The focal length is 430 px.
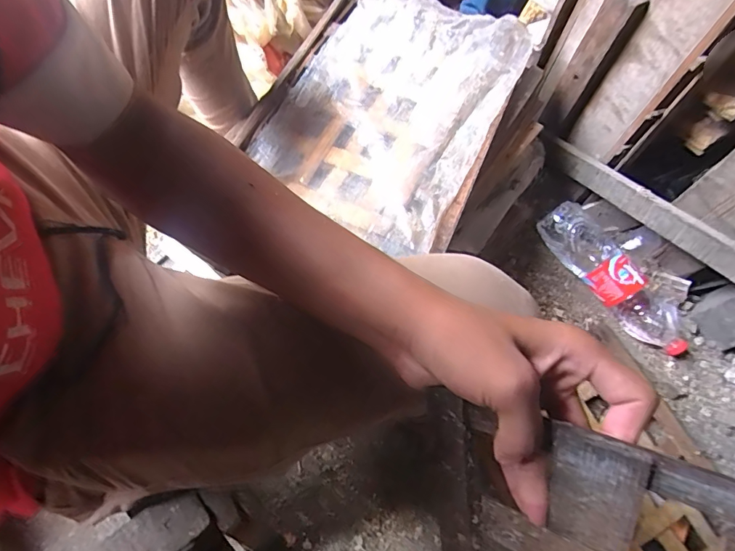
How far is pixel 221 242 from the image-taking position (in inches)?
11.51

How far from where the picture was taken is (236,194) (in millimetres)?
277

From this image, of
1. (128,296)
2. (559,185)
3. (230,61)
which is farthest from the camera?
(559,185)

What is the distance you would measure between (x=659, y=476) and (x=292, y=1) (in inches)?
43.14

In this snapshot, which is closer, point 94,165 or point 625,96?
point 94,165

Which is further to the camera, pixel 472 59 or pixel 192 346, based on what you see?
pixel 472 59

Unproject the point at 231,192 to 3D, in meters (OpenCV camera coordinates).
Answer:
(-0.089, -0.055, 0.278)

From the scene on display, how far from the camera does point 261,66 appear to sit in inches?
38.66

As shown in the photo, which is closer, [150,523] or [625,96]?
[150,523]

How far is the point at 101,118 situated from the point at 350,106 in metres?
0.457

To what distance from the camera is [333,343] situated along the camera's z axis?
295 mm

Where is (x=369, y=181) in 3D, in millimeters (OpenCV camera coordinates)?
(2, -135, 614)

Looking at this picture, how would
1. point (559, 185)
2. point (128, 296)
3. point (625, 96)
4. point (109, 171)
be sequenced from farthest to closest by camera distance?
point (559, 185)
point (625, 96)
point (128, 296)
point (109, 171)

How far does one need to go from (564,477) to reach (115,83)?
349mm

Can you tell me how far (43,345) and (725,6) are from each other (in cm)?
77.4

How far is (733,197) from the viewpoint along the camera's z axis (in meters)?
0.694

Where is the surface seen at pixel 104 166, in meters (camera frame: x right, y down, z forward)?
(-0.182, -0.075, 0.292)

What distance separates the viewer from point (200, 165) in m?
0.279

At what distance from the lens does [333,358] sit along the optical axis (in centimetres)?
29.5

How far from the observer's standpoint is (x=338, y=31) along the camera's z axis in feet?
2.481

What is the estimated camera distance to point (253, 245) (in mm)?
283

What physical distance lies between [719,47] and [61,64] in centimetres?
71.4

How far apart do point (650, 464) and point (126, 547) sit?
0.376 meters
